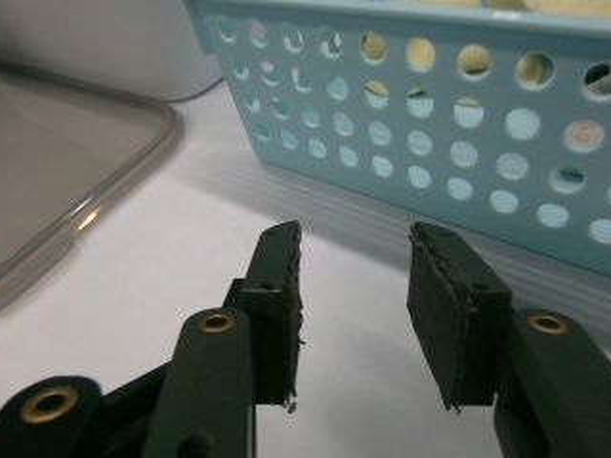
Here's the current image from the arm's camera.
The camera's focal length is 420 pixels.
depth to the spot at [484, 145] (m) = 0.123
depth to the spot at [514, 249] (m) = 0.145
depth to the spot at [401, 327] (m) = 0.135
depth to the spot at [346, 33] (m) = 0.122
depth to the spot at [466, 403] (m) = 0.074
